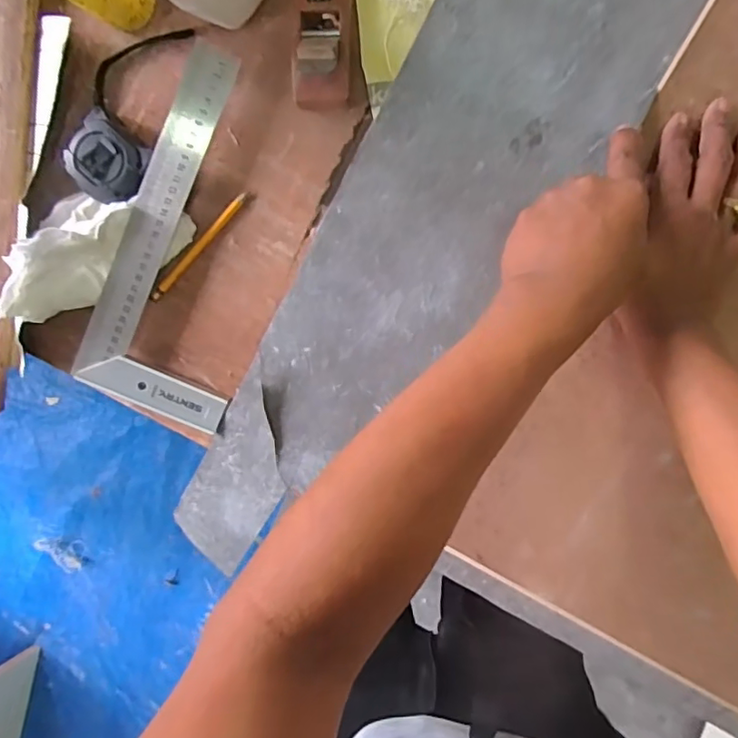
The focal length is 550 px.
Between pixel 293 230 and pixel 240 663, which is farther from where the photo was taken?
pixel 293 230

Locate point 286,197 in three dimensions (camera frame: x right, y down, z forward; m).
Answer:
(-0.072, -0.149, 0.478)

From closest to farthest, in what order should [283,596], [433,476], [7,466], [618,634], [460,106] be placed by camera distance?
[283,596], [433,476], [460,106], [618,634], [7,466]

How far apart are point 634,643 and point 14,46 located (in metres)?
0.736

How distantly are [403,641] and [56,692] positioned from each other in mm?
1471

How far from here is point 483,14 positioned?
42.5cm

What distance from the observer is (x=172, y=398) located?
493 millimetres

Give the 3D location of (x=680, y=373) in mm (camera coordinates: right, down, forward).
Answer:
(211, 3, 372)

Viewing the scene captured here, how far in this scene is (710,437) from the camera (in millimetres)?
337

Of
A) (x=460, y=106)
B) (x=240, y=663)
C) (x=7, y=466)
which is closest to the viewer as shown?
(x=240, y=663)

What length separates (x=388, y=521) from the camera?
0.895ft

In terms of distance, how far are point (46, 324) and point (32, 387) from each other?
1015 mm

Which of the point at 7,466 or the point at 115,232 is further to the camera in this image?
the point at 7,466

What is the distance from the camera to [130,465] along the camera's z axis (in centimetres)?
140.2

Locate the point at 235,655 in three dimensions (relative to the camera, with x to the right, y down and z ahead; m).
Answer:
(-0.056, 0.120, 0.231)

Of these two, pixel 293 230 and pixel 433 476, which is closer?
pixel 433 476

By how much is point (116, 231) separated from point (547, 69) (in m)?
0.376

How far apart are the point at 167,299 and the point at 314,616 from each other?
1.125 ft

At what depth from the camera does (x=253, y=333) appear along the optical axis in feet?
1.642

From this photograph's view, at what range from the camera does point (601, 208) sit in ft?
1.150

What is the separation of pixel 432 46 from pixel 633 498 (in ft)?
1.326

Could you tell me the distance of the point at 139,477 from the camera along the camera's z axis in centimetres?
141.0

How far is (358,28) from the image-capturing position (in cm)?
45.1
